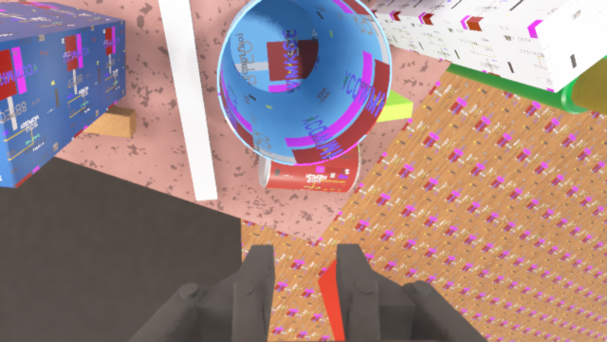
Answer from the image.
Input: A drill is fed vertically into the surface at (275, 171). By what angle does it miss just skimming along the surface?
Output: 89 degrees.
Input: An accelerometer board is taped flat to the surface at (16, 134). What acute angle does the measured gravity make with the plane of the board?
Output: 0 degrees.
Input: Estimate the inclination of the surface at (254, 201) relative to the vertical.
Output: 90 degrees.
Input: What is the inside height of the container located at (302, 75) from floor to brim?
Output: 17 cm.
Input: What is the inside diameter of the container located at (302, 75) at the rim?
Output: 10 cm.
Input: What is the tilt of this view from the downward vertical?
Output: 32 degrees.
